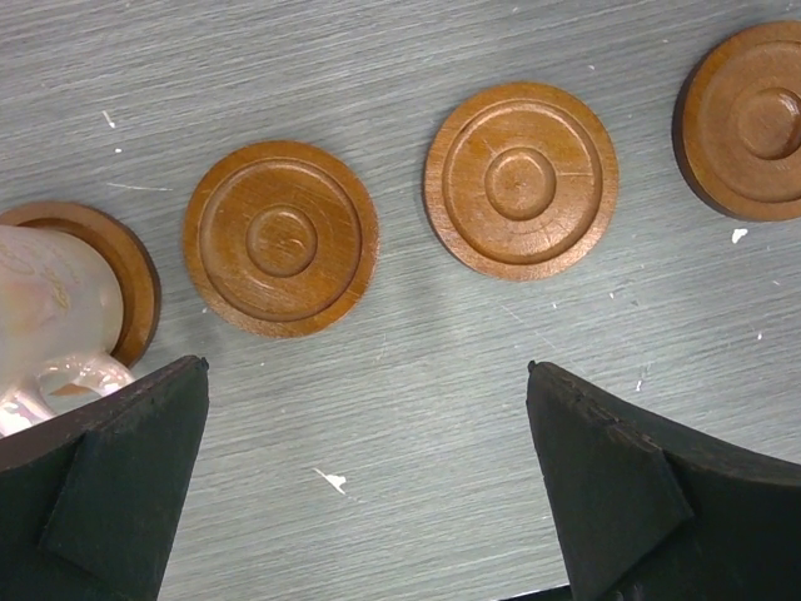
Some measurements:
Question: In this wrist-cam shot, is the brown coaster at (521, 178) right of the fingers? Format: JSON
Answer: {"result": true}

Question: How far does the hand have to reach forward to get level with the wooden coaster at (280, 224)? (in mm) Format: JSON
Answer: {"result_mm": 146}

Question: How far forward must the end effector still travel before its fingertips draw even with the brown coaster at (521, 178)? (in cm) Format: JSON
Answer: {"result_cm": 16.9}

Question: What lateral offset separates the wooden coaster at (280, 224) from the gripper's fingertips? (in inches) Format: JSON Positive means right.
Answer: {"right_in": -2.0}

